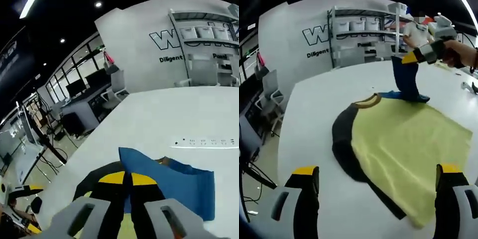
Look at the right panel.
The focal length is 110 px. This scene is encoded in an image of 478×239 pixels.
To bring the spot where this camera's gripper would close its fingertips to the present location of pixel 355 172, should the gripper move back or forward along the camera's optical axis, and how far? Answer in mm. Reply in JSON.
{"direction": "forward", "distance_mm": 92}

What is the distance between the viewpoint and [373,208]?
0.497 feet

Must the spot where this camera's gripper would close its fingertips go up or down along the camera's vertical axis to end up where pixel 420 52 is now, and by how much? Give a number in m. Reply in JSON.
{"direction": "up", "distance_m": 0.211}

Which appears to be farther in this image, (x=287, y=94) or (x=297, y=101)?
(x=287, y=94)

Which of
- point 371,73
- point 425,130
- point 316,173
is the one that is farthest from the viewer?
point 371,73

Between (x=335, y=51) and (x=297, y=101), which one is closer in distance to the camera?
(x=297, y=101)

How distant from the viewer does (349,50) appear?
5.475 ft

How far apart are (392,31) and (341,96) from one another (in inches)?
107.09

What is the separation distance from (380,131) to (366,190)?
0.168m

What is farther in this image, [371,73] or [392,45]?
[392,45]

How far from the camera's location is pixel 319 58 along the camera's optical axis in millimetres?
2074

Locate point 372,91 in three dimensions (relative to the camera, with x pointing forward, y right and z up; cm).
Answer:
(49.3, 6.6, 13.5)

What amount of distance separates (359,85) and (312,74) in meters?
2.147

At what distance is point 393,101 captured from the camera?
1.321 feet

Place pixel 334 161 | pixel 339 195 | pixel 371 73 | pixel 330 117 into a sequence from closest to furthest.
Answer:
pixel 339 195
pixel 334 161
pixel 330 117
pixel 371 73

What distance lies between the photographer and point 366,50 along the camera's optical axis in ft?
7.120

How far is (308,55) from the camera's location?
1.905 metres

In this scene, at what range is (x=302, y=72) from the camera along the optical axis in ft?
6.698

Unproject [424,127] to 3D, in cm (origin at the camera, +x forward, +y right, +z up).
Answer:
(28.4, 20.3, -2.6)

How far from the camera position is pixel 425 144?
0.239m

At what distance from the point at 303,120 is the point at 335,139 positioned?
0.686 feet

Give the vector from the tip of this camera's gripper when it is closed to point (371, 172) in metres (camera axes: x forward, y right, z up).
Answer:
(0.082, 0.010, -0.063)

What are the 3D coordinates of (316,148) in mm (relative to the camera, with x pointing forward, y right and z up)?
(283, -122, -82)

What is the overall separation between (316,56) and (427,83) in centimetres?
240.9

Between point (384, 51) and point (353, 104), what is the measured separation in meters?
2.216

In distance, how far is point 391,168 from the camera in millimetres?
208

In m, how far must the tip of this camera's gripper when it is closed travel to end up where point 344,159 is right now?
0.129
